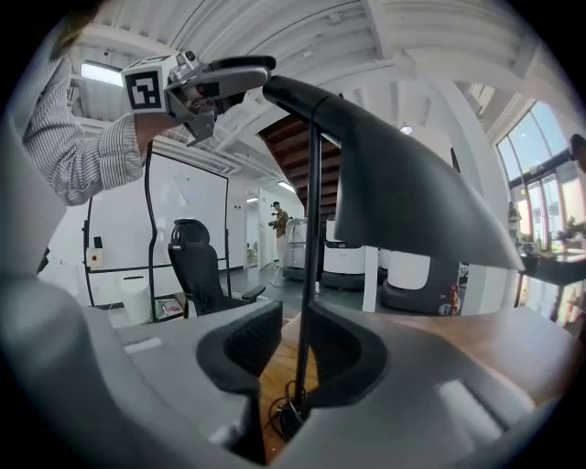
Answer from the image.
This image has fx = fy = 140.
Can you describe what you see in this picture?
Gripper jaws are around a thin black pole with a dark, shade-like top, while a person in a striped sleeve holds another gripper device near the top, with an office chair and whiteboard behind.
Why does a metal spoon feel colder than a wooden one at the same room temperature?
Metal conducts heat away from your hand faster than wood does.
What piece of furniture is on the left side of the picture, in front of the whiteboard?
A black office chair
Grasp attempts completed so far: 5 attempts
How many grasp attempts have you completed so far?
5 attempts
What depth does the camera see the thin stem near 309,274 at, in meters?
Approx. 0.12 metres
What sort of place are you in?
You are indoors in a bright, open workspace with a white ceiling and large windows.
